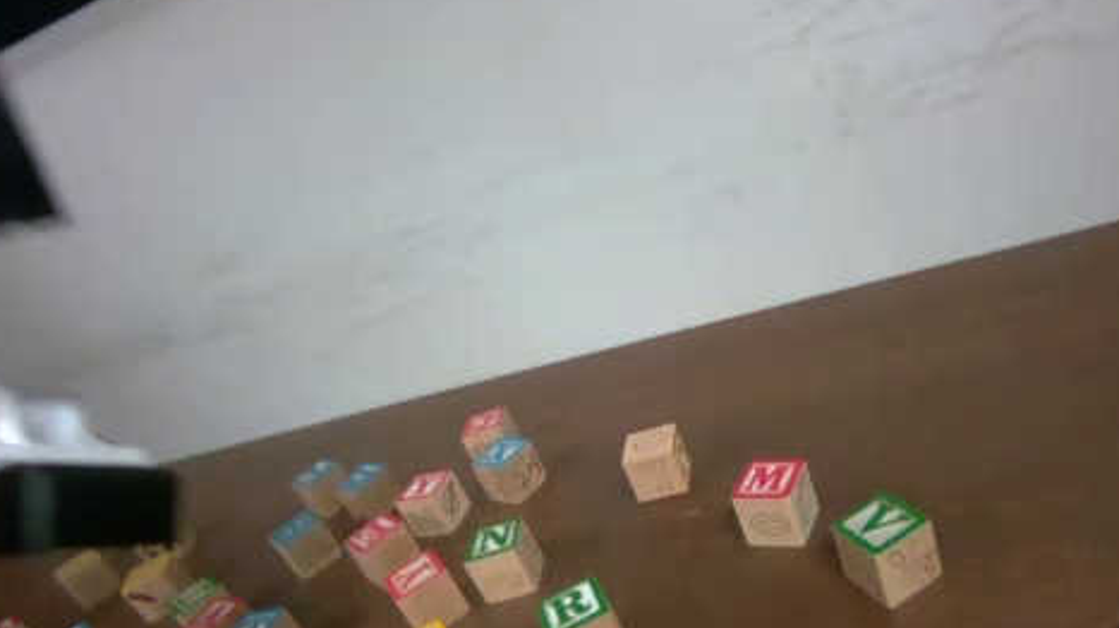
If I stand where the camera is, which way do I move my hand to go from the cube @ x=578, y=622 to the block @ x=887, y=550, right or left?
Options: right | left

right

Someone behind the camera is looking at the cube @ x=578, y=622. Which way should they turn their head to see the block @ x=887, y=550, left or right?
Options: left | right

right

